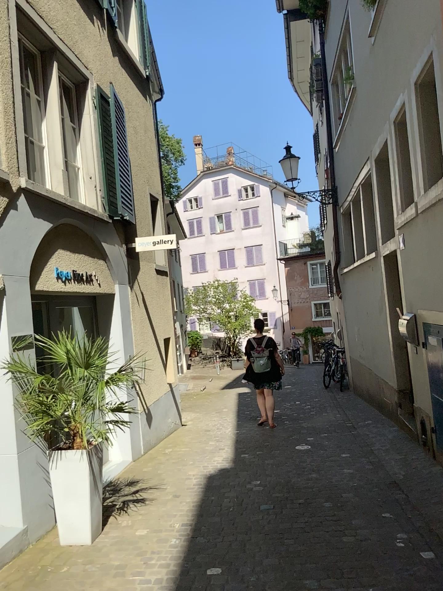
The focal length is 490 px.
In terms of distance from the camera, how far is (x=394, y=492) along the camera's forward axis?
417 cm

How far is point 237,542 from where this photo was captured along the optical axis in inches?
134

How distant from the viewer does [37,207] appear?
428 centimetres

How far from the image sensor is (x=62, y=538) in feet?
12.2

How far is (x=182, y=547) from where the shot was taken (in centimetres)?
342

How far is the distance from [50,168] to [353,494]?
4004 mm

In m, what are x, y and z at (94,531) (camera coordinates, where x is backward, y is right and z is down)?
(-3.68, -0.96, 1.77)

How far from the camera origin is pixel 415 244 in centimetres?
466

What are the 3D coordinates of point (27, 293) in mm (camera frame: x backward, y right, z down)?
(-3955, -1567, -5)

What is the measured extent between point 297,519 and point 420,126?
3.42 m

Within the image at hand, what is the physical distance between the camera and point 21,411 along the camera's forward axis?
378cm

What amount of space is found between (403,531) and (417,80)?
3641 millimetres

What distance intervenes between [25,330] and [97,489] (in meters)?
1.37

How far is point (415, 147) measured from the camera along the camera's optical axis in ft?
14.6

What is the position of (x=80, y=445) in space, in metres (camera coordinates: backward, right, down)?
(-3.75, -1.08, 1.16)

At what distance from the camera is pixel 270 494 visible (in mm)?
4355
